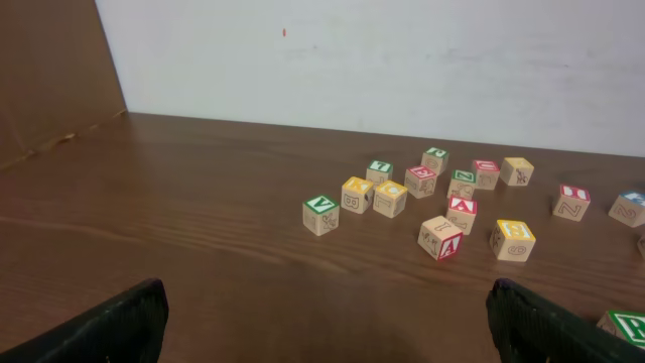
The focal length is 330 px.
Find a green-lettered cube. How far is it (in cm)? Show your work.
Position in the image: (320, 210)
Edges: (321, 196), (321, 235)
Size in pixels = 235 - 196 = 39 px
True size ≈ 4.4 cm
Distance from the camera = focal length · true size / size in pixels = 330 · 4.4 / 39 = 37.2 cm
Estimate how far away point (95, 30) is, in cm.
59.6
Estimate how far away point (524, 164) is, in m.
0.455
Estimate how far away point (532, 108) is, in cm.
55.0
